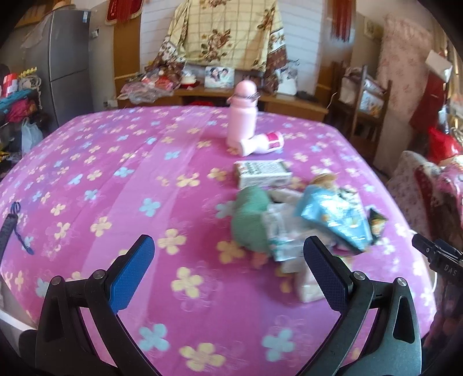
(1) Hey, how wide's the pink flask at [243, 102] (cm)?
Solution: 6.2 cm
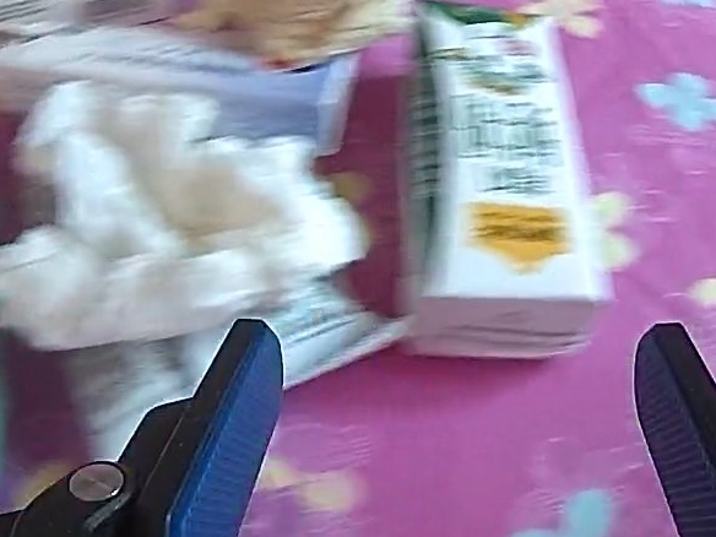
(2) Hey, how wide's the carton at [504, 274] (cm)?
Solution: 5.2 cm
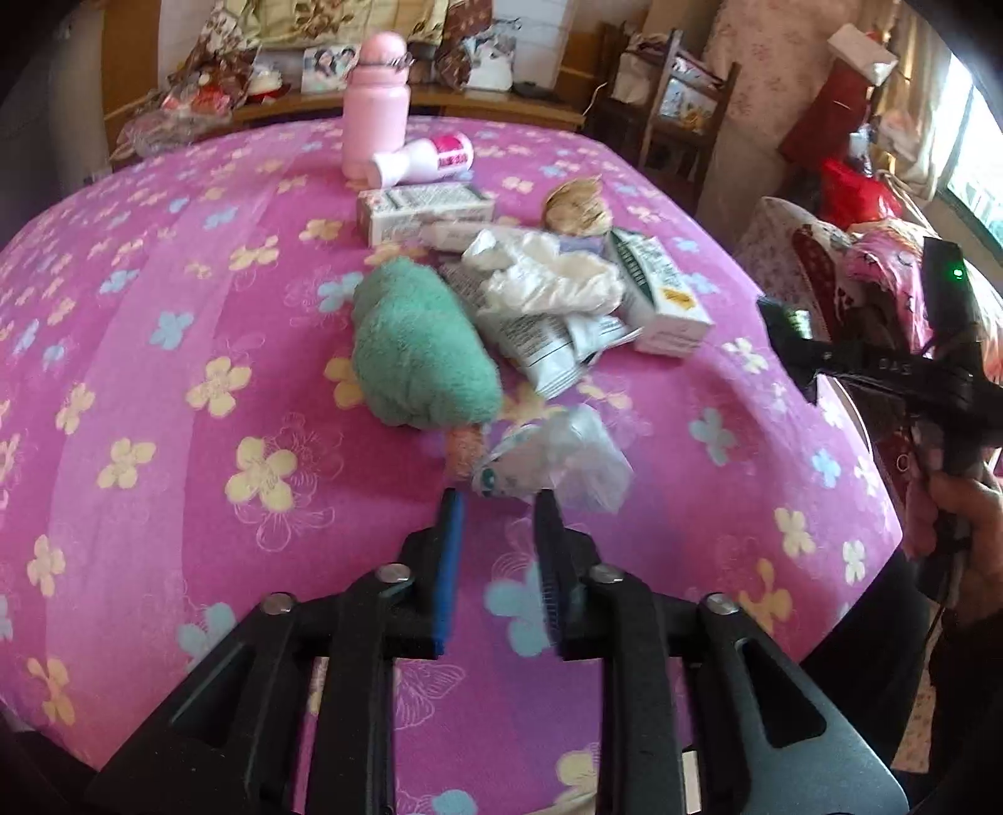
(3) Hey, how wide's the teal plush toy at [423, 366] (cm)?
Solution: 5.2 cm
